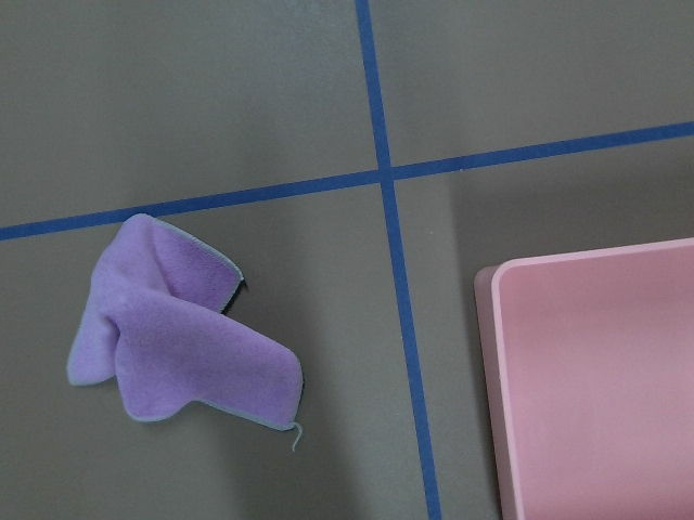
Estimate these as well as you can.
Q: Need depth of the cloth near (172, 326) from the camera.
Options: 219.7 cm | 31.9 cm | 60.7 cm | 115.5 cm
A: 31.9 cm
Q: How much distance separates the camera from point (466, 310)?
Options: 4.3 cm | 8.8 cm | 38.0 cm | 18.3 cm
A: 38.0 cm
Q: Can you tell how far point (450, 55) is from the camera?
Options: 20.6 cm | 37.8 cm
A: 37.8 cm
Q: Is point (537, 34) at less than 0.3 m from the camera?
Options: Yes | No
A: No
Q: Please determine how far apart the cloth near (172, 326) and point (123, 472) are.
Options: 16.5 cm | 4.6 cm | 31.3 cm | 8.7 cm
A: 16.5 cm
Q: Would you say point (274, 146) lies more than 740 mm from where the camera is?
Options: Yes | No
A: No
